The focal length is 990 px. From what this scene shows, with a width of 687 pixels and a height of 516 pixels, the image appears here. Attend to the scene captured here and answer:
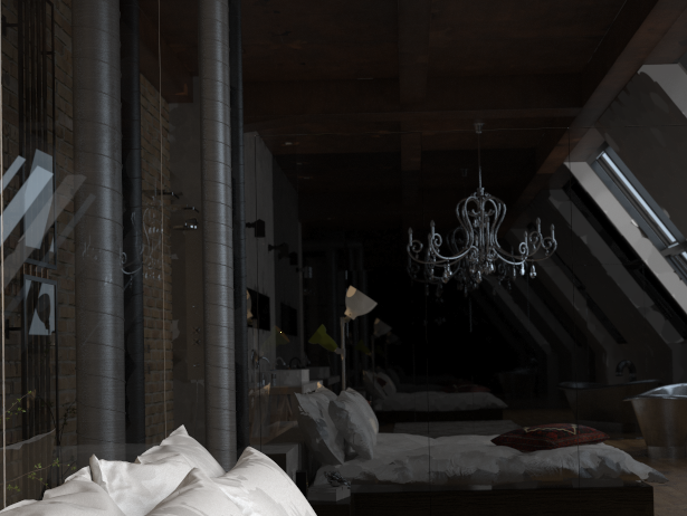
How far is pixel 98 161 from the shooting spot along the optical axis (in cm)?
288

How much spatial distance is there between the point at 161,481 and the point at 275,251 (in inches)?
91.4

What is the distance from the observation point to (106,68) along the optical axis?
9.82 feet

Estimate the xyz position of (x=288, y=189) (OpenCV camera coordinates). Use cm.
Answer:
(-24, -31, 449)

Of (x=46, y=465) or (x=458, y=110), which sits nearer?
(x=46, y=465)

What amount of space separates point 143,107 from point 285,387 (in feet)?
5.00

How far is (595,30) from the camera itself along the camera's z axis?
4.47 m

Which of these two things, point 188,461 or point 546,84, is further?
point 546,84

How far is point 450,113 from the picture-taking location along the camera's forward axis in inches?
176

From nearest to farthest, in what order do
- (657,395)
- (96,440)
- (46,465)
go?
1. (46,465)
2. (96,440)
3. (657,395)

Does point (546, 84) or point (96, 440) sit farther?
point (546, 84)

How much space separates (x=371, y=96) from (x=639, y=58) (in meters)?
1.22

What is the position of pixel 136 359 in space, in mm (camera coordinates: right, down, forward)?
(-657, 323, 3183)

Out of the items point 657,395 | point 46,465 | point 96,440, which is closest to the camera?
point 46,465

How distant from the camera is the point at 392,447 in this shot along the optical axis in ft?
14.3

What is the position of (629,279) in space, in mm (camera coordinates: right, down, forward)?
(1273, 96, 4352)

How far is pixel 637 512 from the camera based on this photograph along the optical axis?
13.9 feet

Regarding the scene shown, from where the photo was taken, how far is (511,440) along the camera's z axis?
14.1 ft

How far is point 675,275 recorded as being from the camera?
4341 mm

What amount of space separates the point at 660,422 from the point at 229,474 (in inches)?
102

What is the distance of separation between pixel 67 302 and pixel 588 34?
9.38ft

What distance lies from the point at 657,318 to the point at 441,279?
97cm

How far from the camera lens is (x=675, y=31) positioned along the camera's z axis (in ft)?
14.6
